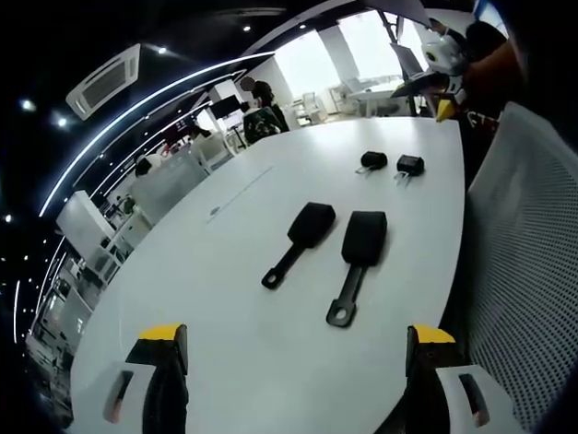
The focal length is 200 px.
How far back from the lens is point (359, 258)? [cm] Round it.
21
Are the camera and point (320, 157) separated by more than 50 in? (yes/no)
No
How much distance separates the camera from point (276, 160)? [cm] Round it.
66
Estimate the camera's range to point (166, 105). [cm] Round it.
428
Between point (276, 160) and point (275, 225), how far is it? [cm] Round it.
37
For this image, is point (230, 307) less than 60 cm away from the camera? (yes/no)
Yes
